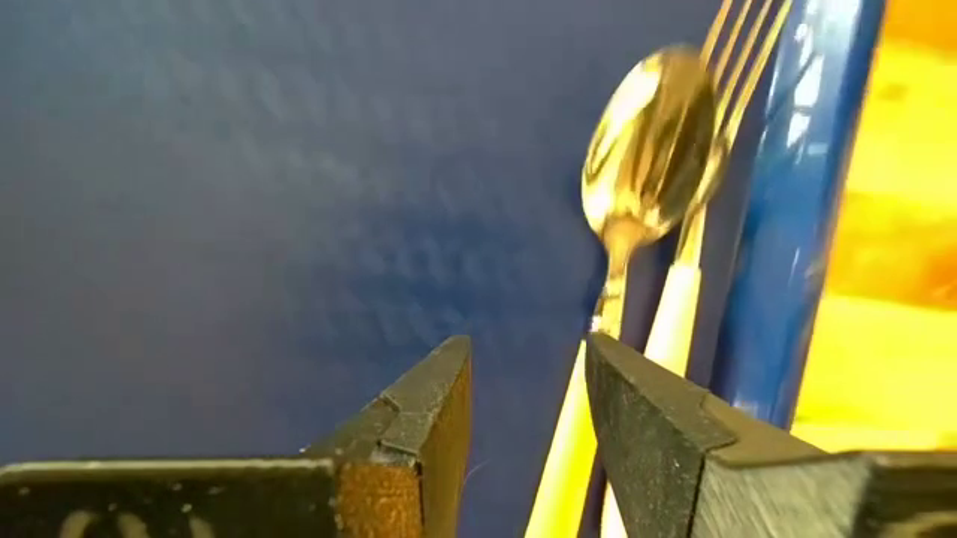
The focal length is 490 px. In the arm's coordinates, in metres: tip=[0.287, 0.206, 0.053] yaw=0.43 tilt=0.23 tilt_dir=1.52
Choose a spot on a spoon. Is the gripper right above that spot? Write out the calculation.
Spoon: at (645, 157)
Spot straight below the gripper: (498, 297)
Offset right in the picture ≈ 0.047 m
Offset up in the picture ≈ 0.048 m
Picture right, in the arm's axes = (cos(yaw), sin(yaw)) = (cos(0.43), sin(0.43)) = (0.909, 0.417)
Picture up, in the arm's axes = (-sin(yaw), cos(yaw)) = (-0.417, 0.909)
Move = offset right × picture right + offset up × picture up = 0.047 × (0.909, 0.417) + 0.048 × (-0.417, 0.909) = (0.023, 0.063) m
New position = tip + move = (0.287, 0.206) + (0.023, 0.063) = (0.310, 0.269) m
Distance to move = √(0.023² + 0.063²) = 0.067 m
Lined up (within 0.02 m)? 0.067 ≥ 0.02, so no
